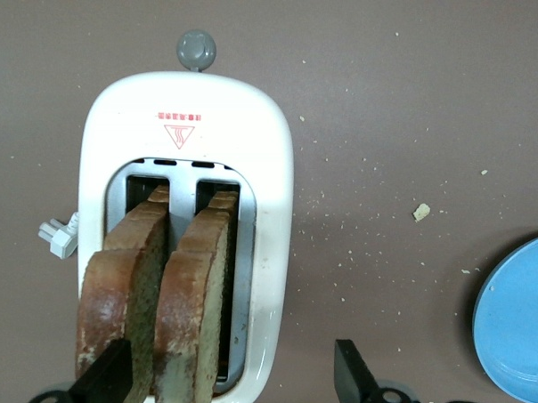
1. Along the gripper frame's vertical axis, how far is the toasted slice @ 123,273 from where the gripper points? I need it in metres.
Approximately 0.039 metres up.
2. Tell me the along-axis distance from the gripper's tips to the plate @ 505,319. I need it in metres.
About 0.206 metres, forward only.
3. For the next grasp on the toasted slice @ 123,273, shift left or shift right?
Left.
4. how far sideways is the plate from the tool tip
I need it in metres.
Looks like 0.283 metres right.
